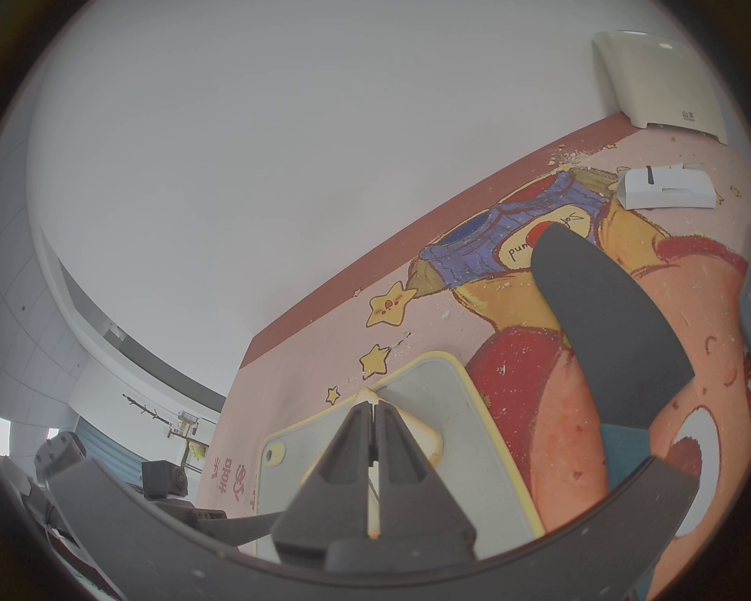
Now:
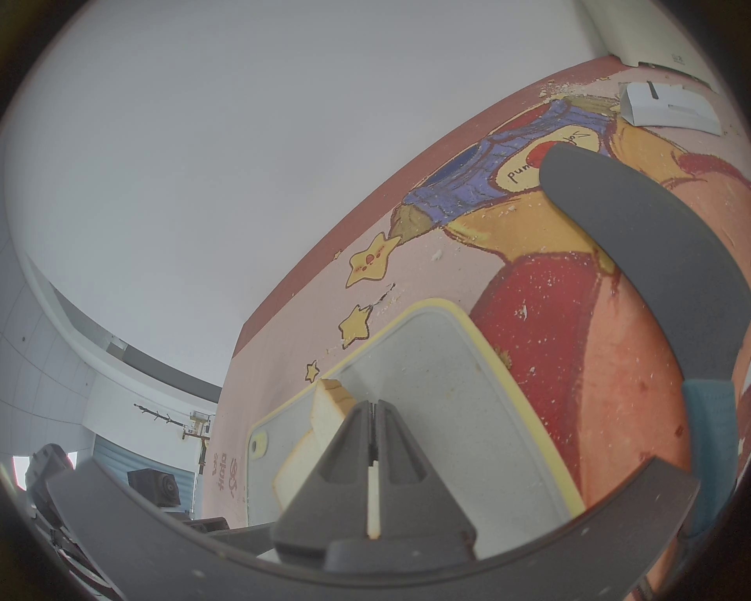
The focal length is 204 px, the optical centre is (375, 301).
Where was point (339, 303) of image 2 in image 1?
[360, 339]
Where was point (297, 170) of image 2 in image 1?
[327, 209]
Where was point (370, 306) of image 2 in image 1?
[388, 348]
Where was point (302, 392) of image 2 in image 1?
[323, 412]
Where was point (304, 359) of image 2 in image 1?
[325, 383]
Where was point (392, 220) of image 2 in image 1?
[409, 271]
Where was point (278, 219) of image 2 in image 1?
[303, 249]
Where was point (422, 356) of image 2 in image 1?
[429, 393]
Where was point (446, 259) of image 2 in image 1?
[452, 319]
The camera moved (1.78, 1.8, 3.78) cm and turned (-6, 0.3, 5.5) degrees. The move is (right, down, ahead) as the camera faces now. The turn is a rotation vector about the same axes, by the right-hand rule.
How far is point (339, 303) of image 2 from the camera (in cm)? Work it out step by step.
Match in image 1: (360, 339)
Lens distortion: small
Without the rotation = (360, 339) rotated by (6, -0.3, -5.5) degrees = (362, 319)
Shift in x = 362 - 339 = 23 px
Pixels from centre = 362 - 375 = -13 px
Depth = (focal length · move right - pixels from centre · move ahead) / shift = (204 · 1.78 - (-13) · 3.78) / 23 = (363.12 - (-49.14)) / 23 = 412.26 / 23 = 17.9 cm
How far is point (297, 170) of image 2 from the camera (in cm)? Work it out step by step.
Match in image 1: (327, 209)
Lens distortion: too large to triangulate
Depth ≈ 24.8 cm
